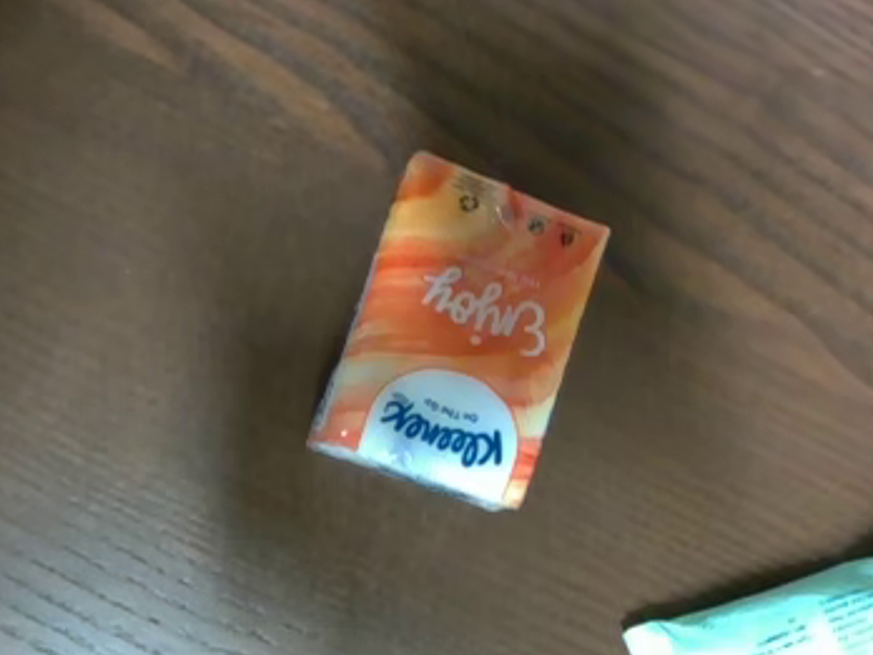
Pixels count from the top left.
I'd like the real length of the small orange tissue pack, please. Tell me briefly. -> I'd put the small orange tissue pack at 0.075 m.
Quick check: width of the small orange tissue pack? Tell me briefly. -> I'd put it at 0.051 m.
what depth is the small orange tissue pack at
Tell me briefly. -> I'd estimate 0.192 m.
